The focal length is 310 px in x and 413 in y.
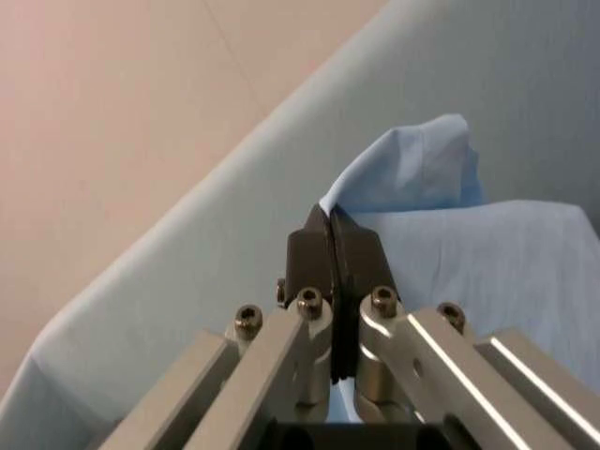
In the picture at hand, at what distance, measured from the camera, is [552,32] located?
38.1cm

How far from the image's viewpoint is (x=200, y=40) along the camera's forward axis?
63.1 cm

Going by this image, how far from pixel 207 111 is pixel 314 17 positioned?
0.935 feet

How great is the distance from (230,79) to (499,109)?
0.498 metres

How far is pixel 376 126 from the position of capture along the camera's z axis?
1.559 ft

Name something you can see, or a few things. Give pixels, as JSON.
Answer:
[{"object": "blue cloth", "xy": [422, 178]}]

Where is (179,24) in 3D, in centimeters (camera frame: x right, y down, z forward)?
(-24.4, -31.4, 62.6)

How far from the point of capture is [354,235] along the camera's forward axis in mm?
127

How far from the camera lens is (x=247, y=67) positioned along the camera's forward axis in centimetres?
63.2

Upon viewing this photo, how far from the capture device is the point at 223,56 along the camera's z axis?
63.4 cm

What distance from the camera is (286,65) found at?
0.609 m

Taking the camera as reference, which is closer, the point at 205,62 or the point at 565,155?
the point at 565,155

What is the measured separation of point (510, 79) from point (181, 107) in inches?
24.90

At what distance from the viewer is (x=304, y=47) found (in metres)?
0.587

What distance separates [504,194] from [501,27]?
18.6 centimetres

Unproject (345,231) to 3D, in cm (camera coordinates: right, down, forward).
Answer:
(2.1, 0.1, 13.0)
